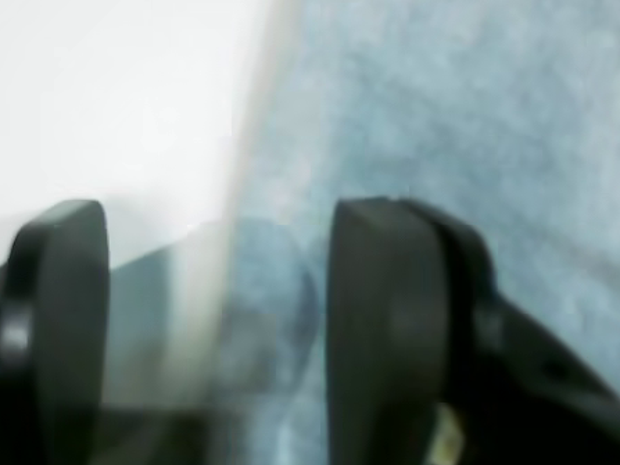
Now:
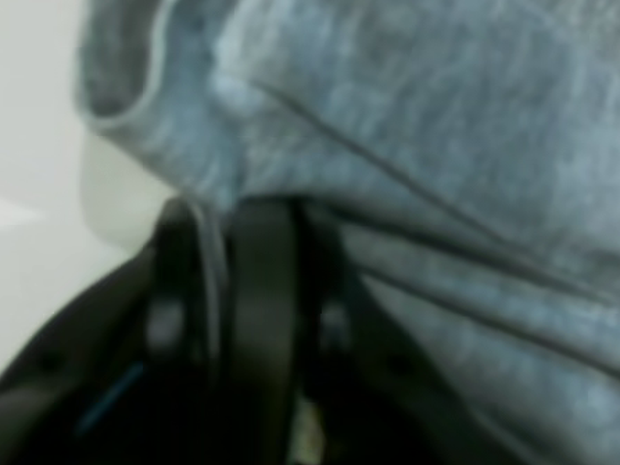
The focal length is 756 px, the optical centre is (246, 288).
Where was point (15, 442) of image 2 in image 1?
on the gripper
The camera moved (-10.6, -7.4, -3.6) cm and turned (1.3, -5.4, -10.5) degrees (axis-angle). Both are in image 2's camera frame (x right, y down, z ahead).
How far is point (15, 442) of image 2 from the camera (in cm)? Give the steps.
Match in image 1: it moves with the camera, so can't triangulate
Depth ≈ 7.3 cm
